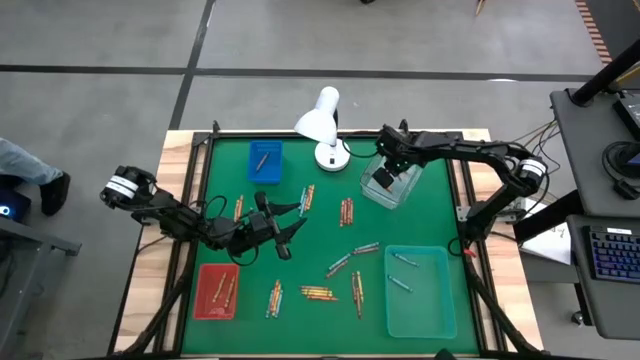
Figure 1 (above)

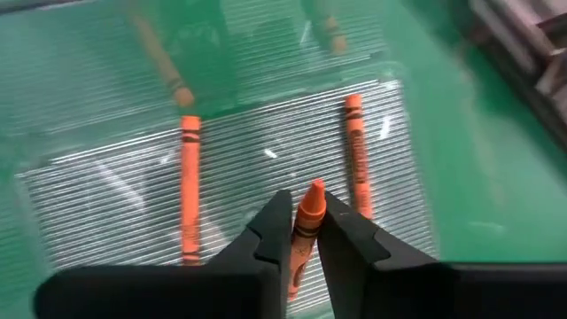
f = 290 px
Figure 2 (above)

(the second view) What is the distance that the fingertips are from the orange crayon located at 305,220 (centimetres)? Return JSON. {"result_cm": 2.1}
